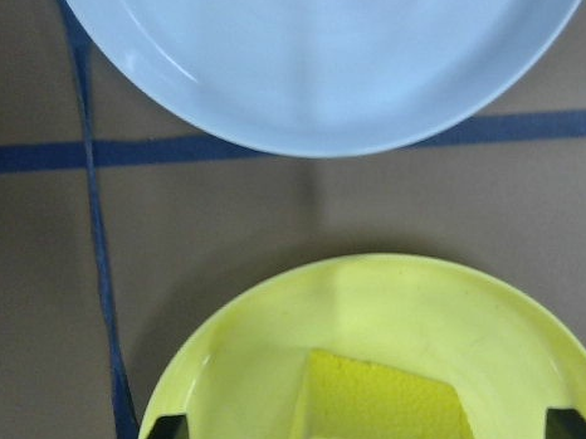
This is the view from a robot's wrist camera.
**Give the 3D distance separating the spot at pixel (x=121, y=255) and the light blue plate at (x=318, y=38). A rough figure will do.**
11 centimetres

**Which one is farther, camera-wise: the spot at pixel (x=404, y=122) or the yellow plate at (x=229, y=391)?**
The yellow plate at (x=229, y=391)

**distance camera the light blue plate at (x=318, y=38)
A rough figure will do.**
21 centimetres

**Camera distance of the spot at pixel (x=561, y=93)? A rough figure will do.**
22 centimetres

**At what distance from the camera does the spot at pixel (x=121, y=255) appear? A rough figure will do.**
24 centimetres

**What is the distance between the yellow plate at (x=229, y=391) and the spot at pixel (x=561, y=93), measured point to point? A rough figure will do.**
18 centimetres

